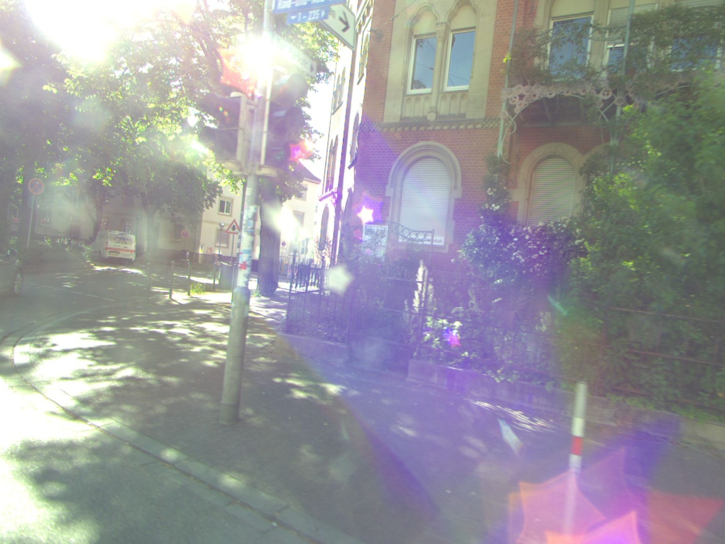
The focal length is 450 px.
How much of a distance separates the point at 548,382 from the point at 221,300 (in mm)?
10739

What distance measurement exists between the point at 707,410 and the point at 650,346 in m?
0.78

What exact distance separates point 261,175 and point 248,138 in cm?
42

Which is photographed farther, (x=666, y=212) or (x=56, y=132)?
(x=56, y=132)

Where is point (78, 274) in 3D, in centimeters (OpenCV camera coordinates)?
(-1172, 14, 1925)

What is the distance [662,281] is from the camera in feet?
15.4

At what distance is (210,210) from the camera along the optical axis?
43810 millimetres

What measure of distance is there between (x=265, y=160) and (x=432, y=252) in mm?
6497

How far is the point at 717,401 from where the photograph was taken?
14.8 ft

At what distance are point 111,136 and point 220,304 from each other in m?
11.8

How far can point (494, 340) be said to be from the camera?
6.05m

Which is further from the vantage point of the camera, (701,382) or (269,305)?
(269,305)

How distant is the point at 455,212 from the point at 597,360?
7053 mm

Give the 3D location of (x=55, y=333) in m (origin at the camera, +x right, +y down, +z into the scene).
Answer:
(-4.89, 0.95, 7.44)

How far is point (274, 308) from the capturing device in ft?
41.8

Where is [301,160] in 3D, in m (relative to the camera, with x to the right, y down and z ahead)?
(-0.53, -0.93, 3.93)

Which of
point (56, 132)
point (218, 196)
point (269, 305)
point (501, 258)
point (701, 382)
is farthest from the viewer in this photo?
point (218, 196)

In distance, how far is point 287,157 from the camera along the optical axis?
4.01 m

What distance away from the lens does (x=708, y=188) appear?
4.19 m

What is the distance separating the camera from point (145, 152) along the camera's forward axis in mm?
30851

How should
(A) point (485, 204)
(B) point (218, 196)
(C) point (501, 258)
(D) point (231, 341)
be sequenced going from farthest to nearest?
(B) point (218, 196) → (A) point (485, 204) → (C) point (501, 258) → (D) point (231, 341)

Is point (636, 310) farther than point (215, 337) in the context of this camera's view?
No

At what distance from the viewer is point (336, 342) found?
262 inches
